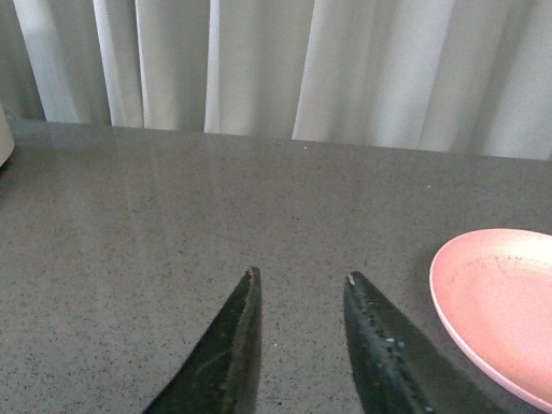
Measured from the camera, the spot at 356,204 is 569 mm away.
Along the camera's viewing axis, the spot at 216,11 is 607 mm out.
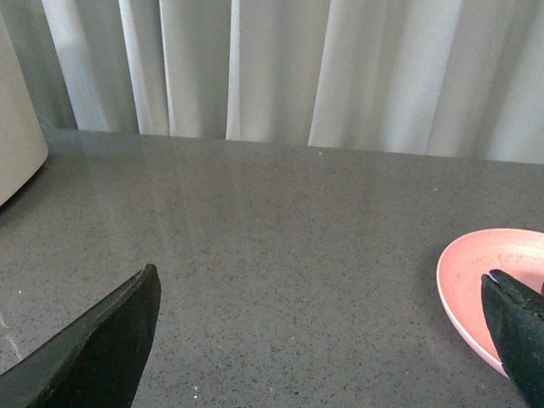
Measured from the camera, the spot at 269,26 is 625 mm away.
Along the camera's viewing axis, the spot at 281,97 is 709 mm out.
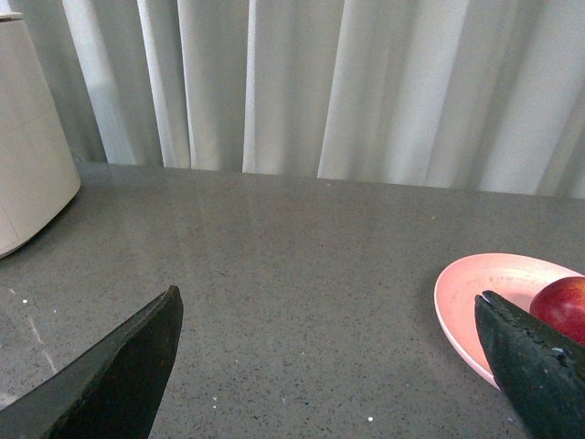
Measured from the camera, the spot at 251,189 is 697 mm away.
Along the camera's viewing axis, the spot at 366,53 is 595 mm out.
